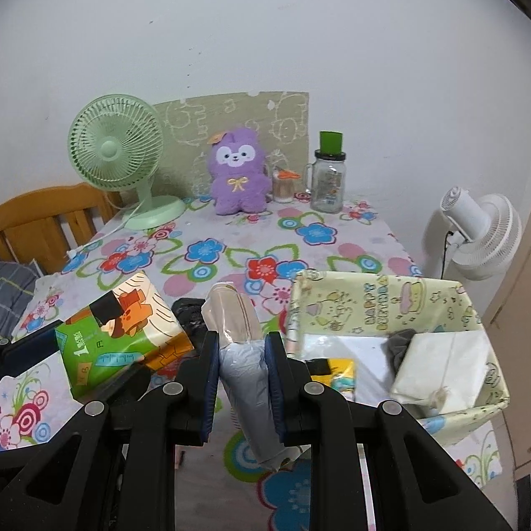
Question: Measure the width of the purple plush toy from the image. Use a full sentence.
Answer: Width-wise, the purple plush toy comes in at 119 mm.

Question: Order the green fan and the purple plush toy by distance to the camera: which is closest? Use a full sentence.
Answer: Looking at the green fan and the purple plush toy, what sits nearer the lens is the green fan.

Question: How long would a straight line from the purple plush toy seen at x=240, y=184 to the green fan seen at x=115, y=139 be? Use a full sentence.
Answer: The purple plush toy seen at x=240, y=184 and the green fan seen at x=115, y=139 sit about 286 mm from each other.

